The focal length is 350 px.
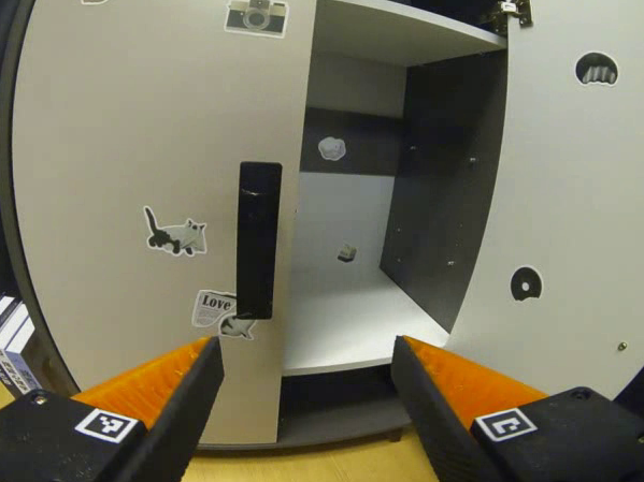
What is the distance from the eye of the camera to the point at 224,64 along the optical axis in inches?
8.61

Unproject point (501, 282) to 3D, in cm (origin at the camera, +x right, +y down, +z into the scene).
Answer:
(20.7, 6.2, 35.9)

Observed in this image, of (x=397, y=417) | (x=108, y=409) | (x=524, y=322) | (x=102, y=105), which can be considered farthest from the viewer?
(x=397, y=417)

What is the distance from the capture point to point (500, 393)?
9.7 cm

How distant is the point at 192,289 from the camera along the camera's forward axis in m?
0.29

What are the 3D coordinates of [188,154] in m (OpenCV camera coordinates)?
(-0.102, -0.073, 0.240)

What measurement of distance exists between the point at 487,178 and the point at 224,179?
1.018ft

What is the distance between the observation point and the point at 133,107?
0.21 metres

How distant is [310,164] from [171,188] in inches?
14.54

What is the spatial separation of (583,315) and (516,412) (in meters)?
0.25

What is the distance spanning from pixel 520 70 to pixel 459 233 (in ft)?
0.84

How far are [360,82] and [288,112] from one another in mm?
375

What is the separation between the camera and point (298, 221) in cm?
62.5

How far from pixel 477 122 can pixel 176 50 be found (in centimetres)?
36.8

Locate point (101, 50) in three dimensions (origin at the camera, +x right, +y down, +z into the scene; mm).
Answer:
(-171, -159, 184)

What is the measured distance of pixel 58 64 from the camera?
0.17 metres

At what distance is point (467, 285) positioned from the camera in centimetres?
43.7

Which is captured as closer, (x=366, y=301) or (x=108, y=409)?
(x=108, y=409)

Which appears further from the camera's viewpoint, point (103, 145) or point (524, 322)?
point (524, 322)

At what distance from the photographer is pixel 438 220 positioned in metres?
0.50

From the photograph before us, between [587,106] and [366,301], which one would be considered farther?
[366,301]

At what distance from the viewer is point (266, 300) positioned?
274mm

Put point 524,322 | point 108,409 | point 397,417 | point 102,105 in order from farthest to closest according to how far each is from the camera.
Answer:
point 397,417 → point 524,322 → point 102,105 → point 108,409
